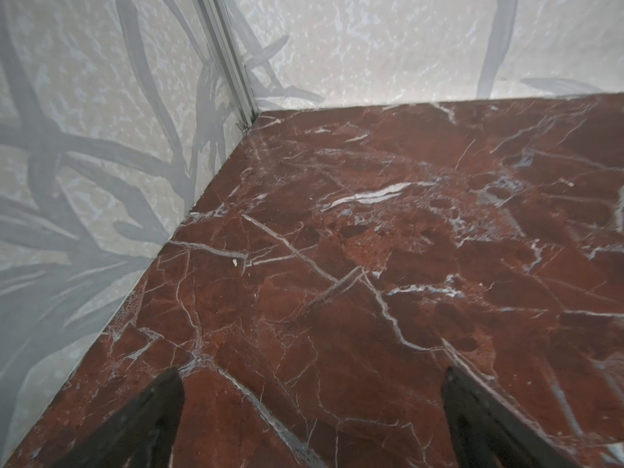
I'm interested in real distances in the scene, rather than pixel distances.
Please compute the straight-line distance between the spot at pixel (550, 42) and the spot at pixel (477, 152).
181 millimetres
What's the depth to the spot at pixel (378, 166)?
312 millimetres
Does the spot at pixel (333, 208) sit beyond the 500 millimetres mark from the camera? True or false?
False
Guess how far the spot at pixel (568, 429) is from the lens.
145 millimetres
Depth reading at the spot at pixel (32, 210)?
240 millimetres
